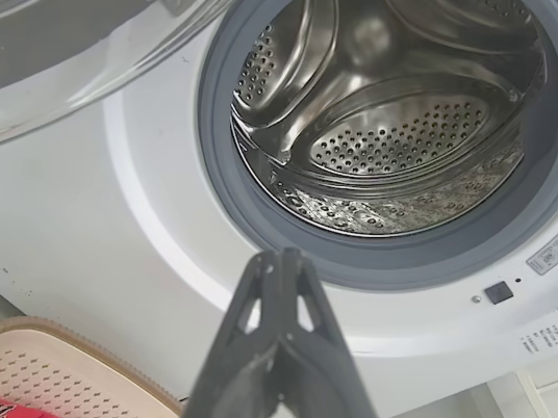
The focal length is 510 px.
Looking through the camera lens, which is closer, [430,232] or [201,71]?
[201,71]

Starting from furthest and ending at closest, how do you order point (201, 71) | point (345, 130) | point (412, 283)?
point (345, 130)
point (412, 283)
point (201, 71)

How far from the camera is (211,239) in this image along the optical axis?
52.5 centimetres

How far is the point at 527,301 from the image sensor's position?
517 millimetres

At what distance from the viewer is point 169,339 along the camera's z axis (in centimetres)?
58.4

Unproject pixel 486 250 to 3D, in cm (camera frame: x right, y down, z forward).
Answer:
(20.2, 4.1, 49.7)

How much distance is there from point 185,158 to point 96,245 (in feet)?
0.45

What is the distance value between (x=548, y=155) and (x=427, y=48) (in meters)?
0.37

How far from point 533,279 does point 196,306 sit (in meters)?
0.35

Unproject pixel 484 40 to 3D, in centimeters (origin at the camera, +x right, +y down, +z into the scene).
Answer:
(28.8, -23.8, 72.7)

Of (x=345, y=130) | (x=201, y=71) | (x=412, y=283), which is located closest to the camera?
(x=201, y=71)

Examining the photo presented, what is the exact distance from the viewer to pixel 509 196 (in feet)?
1.60

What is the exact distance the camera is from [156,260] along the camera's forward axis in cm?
52.6

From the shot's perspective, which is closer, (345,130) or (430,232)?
(430,232)

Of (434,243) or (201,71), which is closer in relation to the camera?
(201,71)

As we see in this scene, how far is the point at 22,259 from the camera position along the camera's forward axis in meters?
0.55

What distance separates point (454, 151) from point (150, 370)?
1.882 feet

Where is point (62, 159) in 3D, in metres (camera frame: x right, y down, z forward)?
(-0.200, -0.045, 0.479)

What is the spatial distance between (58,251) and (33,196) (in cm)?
6.7

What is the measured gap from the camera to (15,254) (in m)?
0.55

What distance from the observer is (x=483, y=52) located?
74.3 cm

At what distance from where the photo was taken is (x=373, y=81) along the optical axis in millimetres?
809

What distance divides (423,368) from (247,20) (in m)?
0.40
